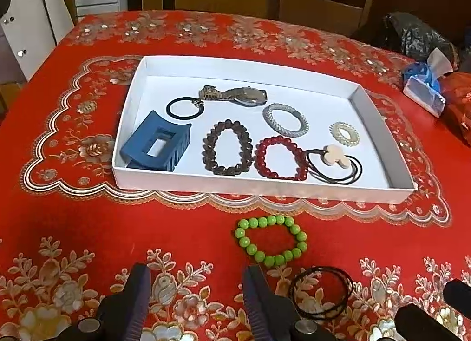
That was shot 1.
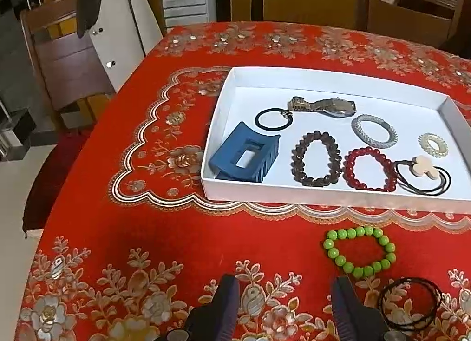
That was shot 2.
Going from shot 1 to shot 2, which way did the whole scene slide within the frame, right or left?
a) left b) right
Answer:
b
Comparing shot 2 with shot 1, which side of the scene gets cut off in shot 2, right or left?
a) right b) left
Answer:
a
